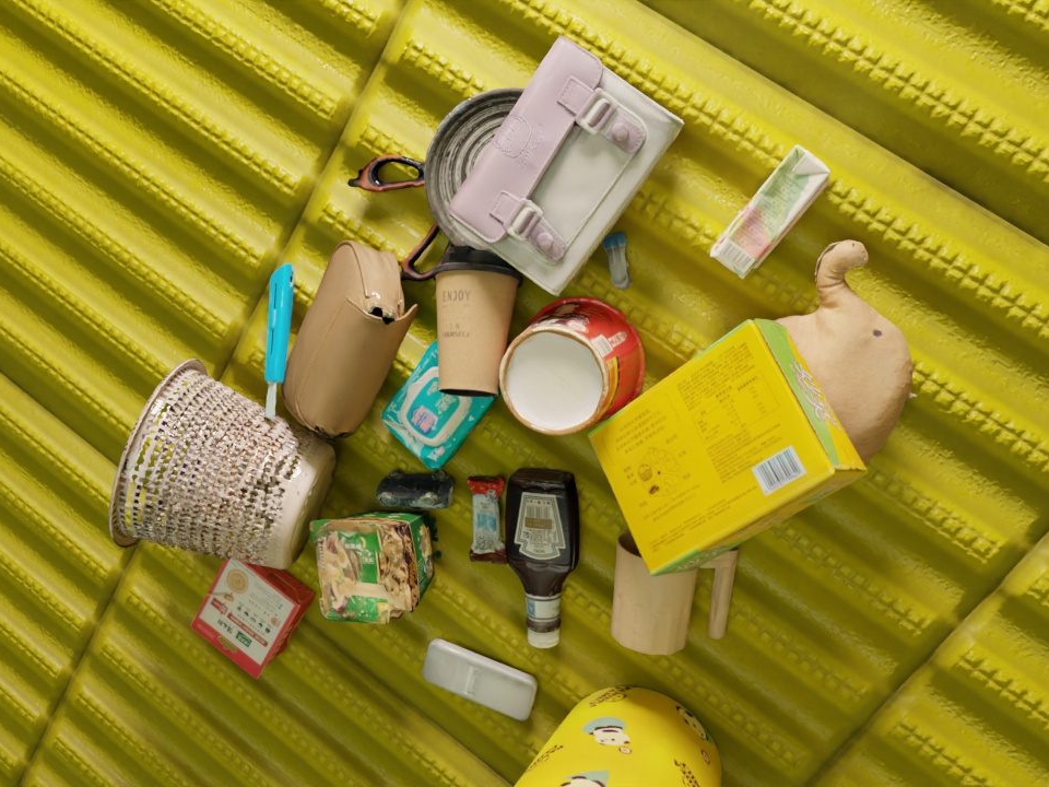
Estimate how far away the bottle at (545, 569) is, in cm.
108.8
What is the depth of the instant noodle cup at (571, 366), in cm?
99.9
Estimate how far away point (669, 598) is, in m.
0.987
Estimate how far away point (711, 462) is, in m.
0.885
